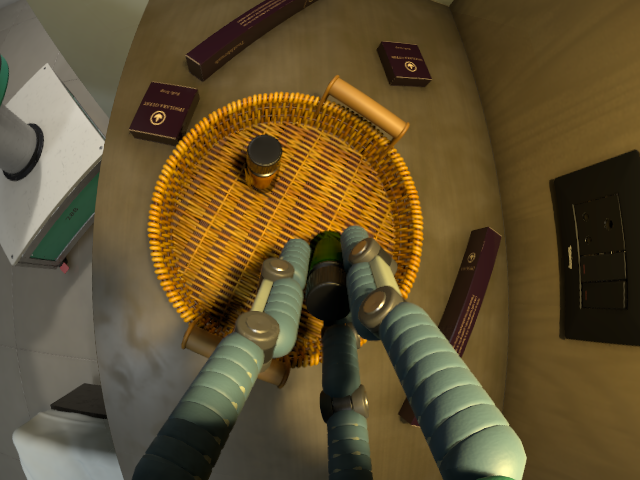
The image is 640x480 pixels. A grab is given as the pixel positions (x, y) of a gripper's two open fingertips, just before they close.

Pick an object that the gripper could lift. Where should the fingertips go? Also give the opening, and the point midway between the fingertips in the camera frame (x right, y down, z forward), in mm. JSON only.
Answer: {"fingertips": [[391, 39], [416, 97]], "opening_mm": 83, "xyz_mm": [92, -190, 293]}

